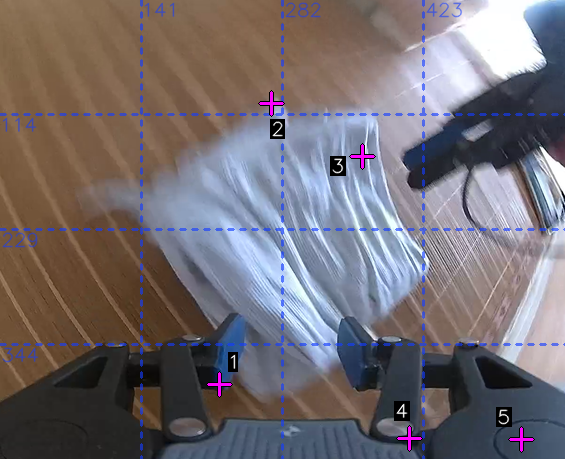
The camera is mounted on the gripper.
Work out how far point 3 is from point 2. Roughly 9.7 cm
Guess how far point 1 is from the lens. Roughly 9.9 cm
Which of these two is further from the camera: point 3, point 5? Point 3
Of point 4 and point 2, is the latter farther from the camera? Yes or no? Yes
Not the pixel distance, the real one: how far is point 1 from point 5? Roughly 8.5 cm
